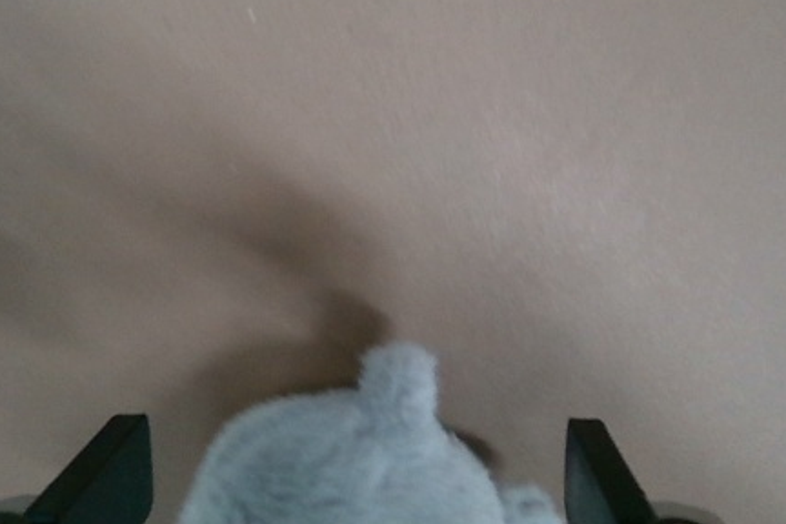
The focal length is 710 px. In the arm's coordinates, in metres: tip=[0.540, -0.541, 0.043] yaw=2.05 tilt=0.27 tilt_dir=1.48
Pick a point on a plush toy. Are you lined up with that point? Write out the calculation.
Plush toy: pixel (361, 512)
Where the gripper would land: (353, 442)
Gap right in the image ≈ -0.001 m
Gap up in the image ≈ -0.012 m
Image right, in the arm's axes = (cos(yaw), sin(yaw)) = (cos(2.05), sin(2.05)) = (-0.461, 0.887)
Image up, in the arm's axes = (-sin(yaw), cos(yaw)) = (-0.887, -0.461)
Move = gap right × image right + gap up × image up = -0.001 × (-0.461, 0.887) + (-0.012) × (-0.887, -0.461) = (0.011, 0.005) m
Goal = tip + move = (0.540, -0.541) + (0.011, 0.005) = (0.551, -0.536) m
Distance to move = √(0.011² + 0.005²) = 0.012 m
Lined up (within 0.02 m)? 0.012 < 0.02, so yes
